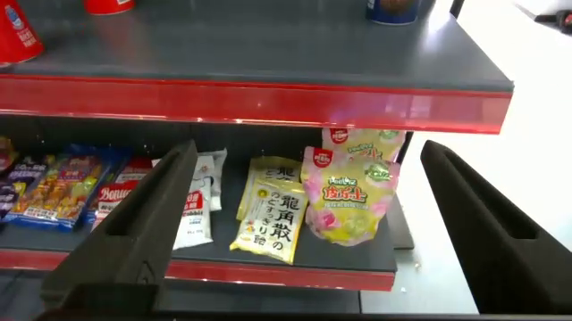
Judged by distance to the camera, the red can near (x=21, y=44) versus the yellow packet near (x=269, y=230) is closer.
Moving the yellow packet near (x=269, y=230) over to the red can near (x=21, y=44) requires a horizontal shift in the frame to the left.
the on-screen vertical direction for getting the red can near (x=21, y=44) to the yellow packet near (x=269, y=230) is down
